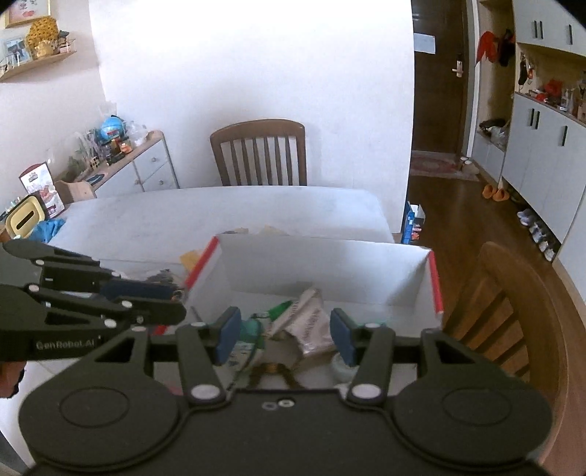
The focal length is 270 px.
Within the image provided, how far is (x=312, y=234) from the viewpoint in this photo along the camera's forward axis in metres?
0.52

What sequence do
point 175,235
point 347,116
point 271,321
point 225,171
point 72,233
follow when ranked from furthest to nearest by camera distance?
point 225,171
point 347,116
point 72,233
point 175,235
point 271,321

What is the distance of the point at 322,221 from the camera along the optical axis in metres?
0.54

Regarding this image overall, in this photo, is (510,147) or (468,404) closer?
(468,404)

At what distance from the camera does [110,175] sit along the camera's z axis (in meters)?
0.94

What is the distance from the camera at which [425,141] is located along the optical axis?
251.2cm

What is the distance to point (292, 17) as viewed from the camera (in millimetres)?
856

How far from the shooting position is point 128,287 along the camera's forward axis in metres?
0.18

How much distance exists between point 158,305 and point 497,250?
54.1cm

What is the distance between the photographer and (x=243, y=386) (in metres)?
0.29

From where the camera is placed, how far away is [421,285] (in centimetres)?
32.2

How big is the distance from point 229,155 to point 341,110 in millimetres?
588

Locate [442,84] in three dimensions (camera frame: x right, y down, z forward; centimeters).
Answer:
(158.0, -170.5, 207.2)

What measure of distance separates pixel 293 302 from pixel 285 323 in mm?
58

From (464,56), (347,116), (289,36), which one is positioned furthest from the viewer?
(464,56)

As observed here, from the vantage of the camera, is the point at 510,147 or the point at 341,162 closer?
the point at 341,162

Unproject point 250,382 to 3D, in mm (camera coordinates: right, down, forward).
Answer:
(-44, 157, 295)

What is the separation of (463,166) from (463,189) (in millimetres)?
400

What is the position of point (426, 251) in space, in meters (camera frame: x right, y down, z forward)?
(0.164, 0.001, 0.293)

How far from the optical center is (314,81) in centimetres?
105.1

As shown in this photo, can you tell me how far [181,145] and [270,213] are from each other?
3.431ft

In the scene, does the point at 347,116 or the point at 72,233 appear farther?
the point at 347,116

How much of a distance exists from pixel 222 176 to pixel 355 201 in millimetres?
907
